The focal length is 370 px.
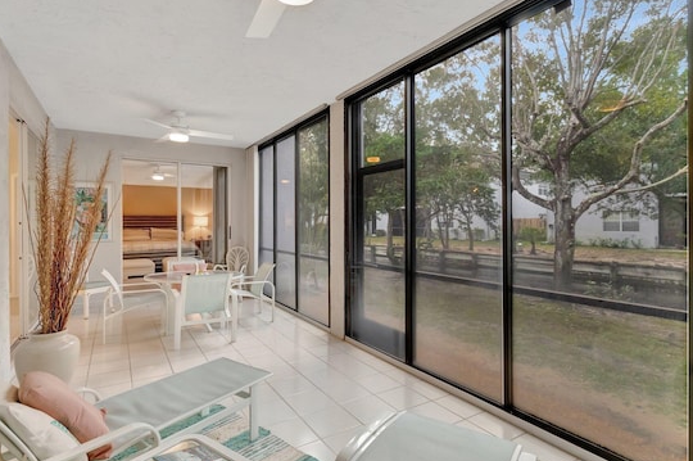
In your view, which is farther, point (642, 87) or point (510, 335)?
point (510, 335)

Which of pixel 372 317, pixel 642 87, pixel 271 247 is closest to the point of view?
pixel 642 87

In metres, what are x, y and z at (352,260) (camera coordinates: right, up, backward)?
(0.07, -0.34, -4.27)

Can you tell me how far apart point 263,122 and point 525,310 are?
4424 mm

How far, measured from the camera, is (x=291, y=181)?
5.80m

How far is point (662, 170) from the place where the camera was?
71.0 inches

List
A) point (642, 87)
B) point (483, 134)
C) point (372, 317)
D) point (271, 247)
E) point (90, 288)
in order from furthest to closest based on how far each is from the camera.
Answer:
point (271, 247) → point (90, 288) → point (372, 317) → point (483, 134) → point (642, 87)

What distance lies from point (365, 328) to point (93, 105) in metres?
4.37

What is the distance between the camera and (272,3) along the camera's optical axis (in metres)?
2.08

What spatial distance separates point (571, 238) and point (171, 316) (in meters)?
4.35

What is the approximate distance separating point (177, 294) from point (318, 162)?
2405 millimetres

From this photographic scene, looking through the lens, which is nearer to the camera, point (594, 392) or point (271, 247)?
point (594, 392)

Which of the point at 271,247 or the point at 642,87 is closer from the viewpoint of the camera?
the point at 642,87

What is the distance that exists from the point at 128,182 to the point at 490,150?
7.01 m

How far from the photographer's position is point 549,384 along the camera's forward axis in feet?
7.56

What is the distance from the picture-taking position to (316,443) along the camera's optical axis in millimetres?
2308

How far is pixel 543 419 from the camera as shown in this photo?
234 centimetres

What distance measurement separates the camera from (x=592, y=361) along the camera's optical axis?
209cm

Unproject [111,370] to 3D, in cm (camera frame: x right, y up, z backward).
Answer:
(-213, -127, -344)

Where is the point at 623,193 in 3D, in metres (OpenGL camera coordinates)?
(1.48, 0.20, -1.94)

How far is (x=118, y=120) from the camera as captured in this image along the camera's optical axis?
5.43 m

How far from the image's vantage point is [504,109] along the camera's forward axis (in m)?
2.56

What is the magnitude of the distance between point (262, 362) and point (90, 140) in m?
5.08
